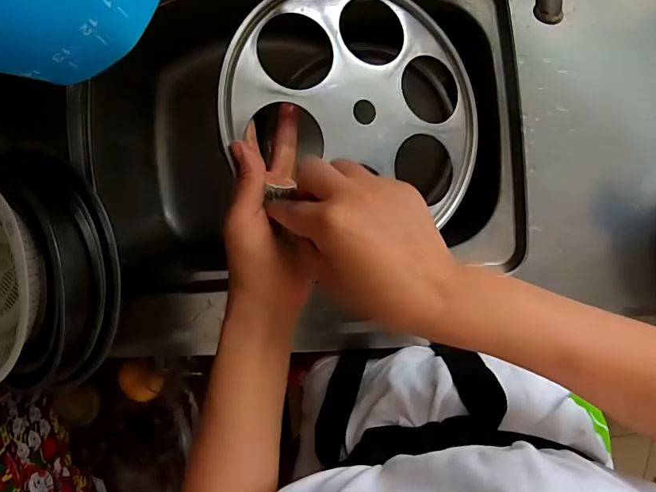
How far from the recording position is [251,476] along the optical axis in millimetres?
325

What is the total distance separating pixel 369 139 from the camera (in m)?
0.40

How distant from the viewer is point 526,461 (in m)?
0.20

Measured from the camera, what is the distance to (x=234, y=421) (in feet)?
1.08

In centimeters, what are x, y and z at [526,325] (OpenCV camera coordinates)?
(11.1, 4.2, 25.3)

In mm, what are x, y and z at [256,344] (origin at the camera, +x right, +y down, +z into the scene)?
(-51, 68, 335)

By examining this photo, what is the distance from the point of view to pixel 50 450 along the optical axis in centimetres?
66.6

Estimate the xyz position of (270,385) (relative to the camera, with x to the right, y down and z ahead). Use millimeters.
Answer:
(-42, 100, 342)

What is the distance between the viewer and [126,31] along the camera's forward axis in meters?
0.12

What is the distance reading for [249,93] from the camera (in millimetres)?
350

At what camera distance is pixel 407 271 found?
0.27 metres

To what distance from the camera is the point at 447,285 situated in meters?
0.27
